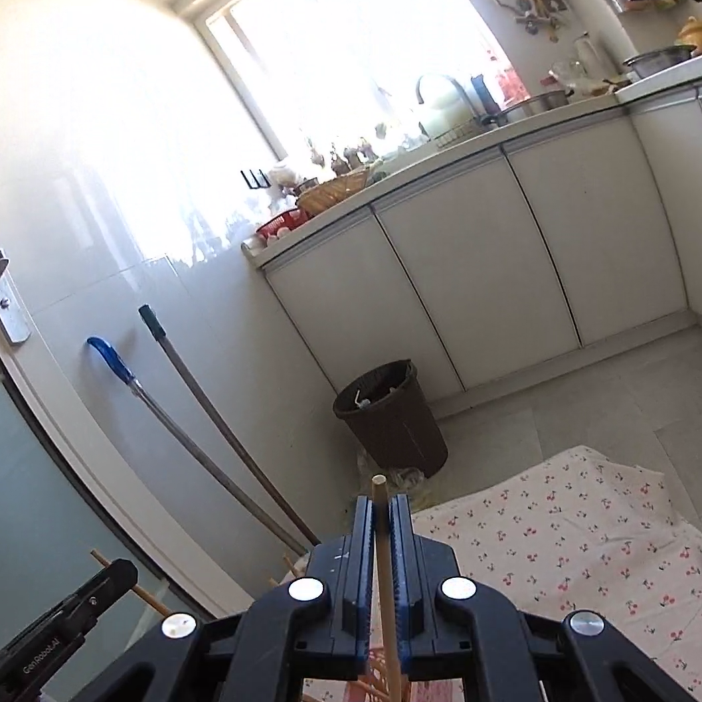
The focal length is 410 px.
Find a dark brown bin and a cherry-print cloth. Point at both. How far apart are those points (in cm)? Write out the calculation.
Dark brown bin: at (395, 427), depth ≈ 107.1 cm
Cherry-print cloth: at (580, 532), depth ≈ 45.2 cm
Offset across the image ≈ 23.7 cm
Depth offset = 107.1 - 45.2 = 61.9 cm
Straight-line distance = √(offset across the image² + depth offset²) = √(23.7² + 61.9²) = 66.3 cm
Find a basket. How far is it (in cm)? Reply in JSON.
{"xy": [317, 199], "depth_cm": 114.2}
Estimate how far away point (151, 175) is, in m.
0.835
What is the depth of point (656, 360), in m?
1.032
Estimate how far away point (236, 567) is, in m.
0.742
